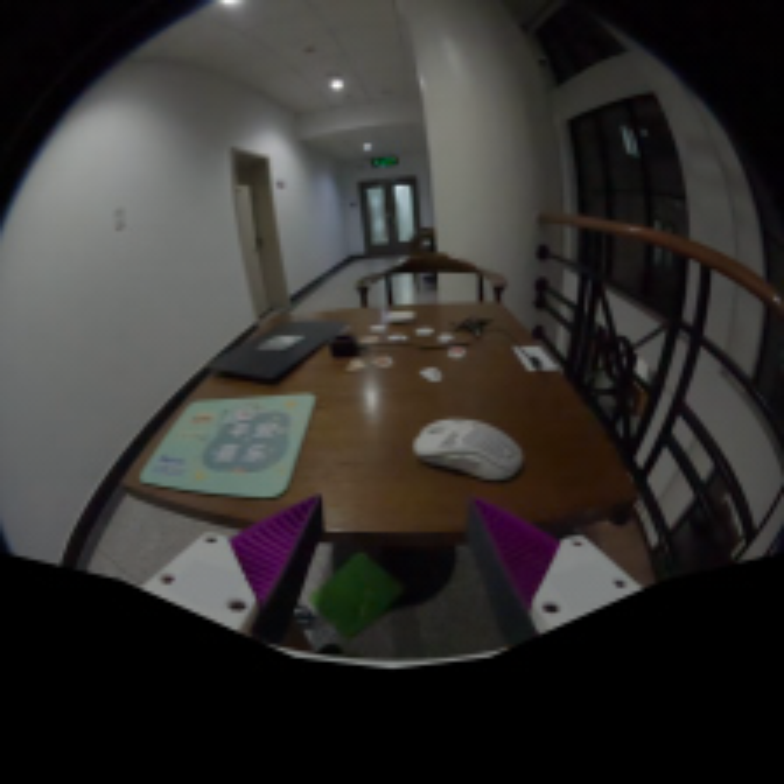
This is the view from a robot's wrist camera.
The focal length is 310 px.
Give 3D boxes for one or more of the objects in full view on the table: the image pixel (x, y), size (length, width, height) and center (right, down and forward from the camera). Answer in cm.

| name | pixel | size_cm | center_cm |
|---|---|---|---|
| white computer mouse | [477, 449] | [11.9, 5.0, 3.8] | [8.5, 6.5, 32.7] |

